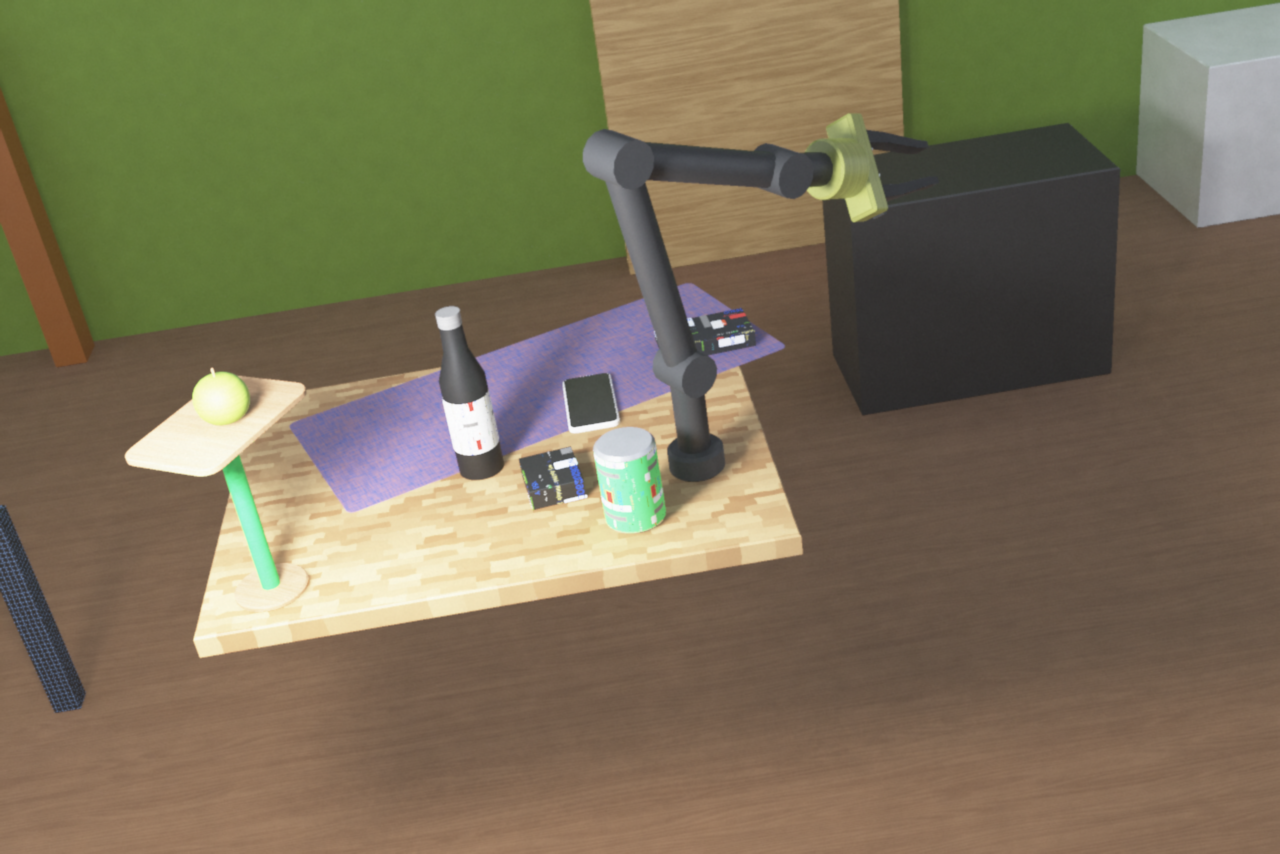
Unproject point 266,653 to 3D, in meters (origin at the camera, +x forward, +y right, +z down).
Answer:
(3.153, -0.810, 0.491)

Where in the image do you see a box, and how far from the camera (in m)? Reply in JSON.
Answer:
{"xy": [552, 478], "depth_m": 1.821}

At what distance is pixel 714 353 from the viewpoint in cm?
209.9

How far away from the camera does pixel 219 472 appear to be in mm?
3843

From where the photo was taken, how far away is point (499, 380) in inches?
83.36

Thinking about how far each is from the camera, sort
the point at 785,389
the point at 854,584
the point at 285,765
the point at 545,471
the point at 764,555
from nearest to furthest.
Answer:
the point at 764,555
the point at 545,471
the point at 285,765
the point at 854,584
the point at 785,389

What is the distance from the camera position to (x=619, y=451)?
66.88 inches

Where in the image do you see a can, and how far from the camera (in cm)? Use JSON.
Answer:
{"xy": [630, 480], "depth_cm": 170.0}

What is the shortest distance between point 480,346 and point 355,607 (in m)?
2.624

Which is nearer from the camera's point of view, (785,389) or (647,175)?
(647,175)

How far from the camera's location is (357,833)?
266.1cm

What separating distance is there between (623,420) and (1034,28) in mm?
3000

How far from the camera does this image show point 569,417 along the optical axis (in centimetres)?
198.4

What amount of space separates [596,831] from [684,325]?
121.5cm

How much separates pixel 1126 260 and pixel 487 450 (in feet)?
9.439

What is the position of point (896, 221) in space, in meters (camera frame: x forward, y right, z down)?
(3.404, 0.601, -0.481)

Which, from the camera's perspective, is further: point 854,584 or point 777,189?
point 854,584

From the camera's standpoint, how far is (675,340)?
172.5cm

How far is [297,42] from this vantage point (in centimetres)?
424.2
